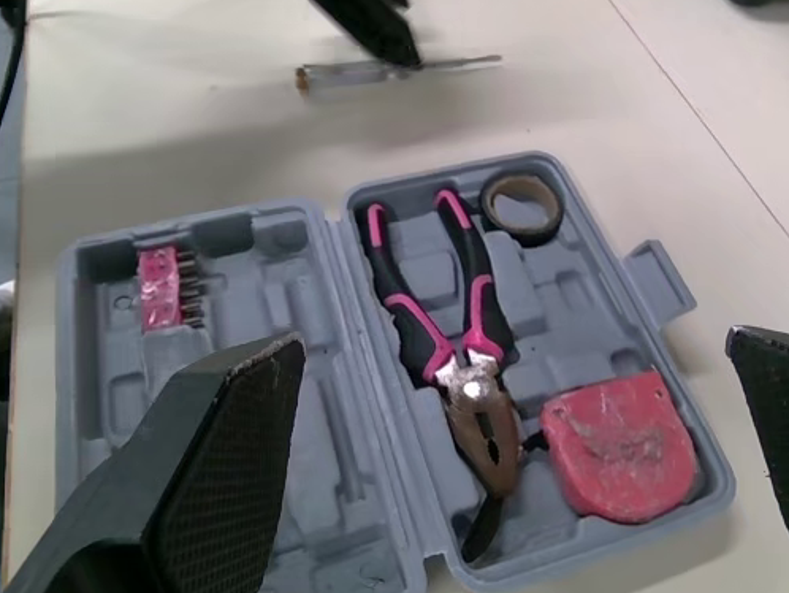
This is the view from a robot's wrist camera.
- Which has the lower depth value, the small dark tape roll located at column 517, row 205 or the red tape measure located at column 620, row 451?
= red tape measure
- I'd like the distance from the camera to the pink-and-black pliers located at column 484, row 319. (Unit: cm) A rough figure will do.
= 28
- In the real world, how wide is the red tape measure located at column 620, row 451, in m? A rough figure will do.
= 0.06
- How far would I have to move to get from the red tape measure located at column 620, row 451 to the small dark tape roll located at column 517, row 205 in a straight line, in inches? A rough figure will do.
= 6
